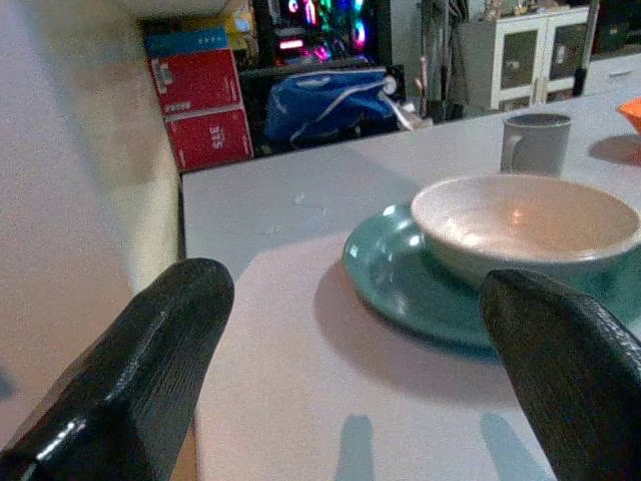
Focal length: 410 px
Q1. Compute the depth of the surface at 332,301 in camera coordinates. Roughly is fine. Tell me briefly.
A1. That's 34 centimetres.

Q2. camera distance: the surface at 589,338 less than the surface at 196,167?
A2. Yes.

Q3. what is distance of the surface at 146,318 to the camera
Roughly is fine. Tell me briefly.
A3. Roughly 7 centimetres from the viewpoint.

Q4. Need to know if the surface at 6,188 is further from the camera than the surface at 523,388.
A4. Yes.

